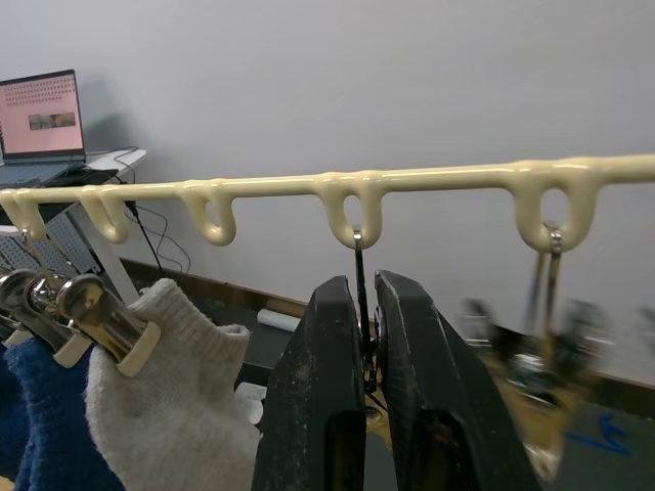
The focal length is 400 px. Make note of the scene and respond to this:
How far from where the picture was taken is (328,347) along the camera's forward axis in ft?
0.226

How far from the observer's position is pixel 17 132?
104.2 centimetres

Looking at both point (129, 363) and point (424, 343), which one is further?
point (129, 363)

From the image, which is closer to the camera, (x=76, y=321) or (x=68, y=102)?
(x=76, y=321)

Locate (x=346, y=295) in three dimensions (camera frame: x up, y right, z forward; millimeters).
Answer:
(-11, 4, 85)

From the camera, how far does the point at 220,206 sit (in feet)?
0.408

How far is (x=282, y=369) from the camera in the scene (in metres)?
0.070

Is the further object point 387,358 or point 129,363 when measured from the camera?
point 129,363

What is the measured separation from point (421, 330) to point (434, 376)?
1.0cm

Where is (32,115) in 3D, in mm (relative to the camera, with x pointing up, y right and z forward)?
(325, -761, 1019)

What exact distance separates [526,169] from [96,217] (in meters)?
0.133

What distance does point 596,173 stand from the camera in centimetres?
9.5

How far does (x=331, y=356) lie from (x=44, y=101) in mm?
1234

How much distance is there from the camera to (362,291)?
101 millimetres

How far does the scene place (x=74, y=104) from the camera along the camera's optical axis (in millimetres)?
976

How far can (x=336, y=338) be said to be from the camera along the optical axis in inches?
2.81

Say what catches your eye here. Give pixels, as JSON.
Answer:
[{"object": "small metal clip", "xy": [363, 352]}]
